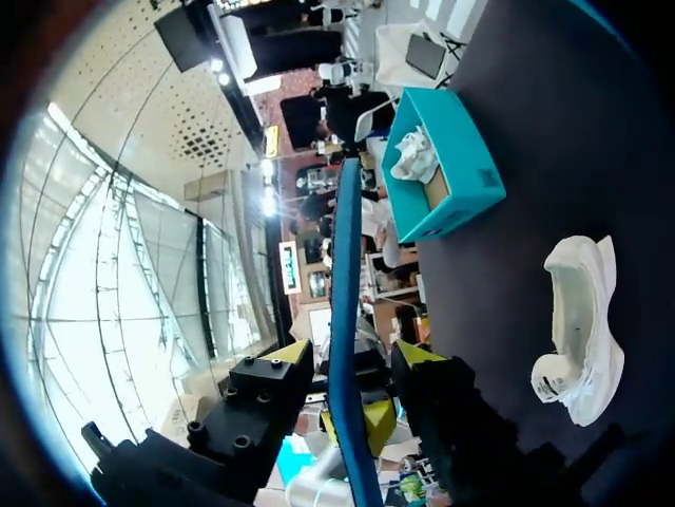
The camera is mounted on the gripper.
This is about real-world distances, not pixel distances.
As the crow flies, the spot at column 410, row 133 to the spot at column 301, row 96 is 6.61 m.
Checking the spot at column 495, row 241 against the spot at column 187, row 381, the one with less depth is the spot at column 495, row 241.
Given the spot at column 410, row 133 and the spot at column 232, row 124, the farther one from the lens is the spot at column 232, row 124.
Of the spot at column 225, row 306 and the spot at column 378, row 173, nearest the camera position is the spot at column 378, row 173.
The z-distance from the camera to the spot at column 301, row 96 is 5.10 m.
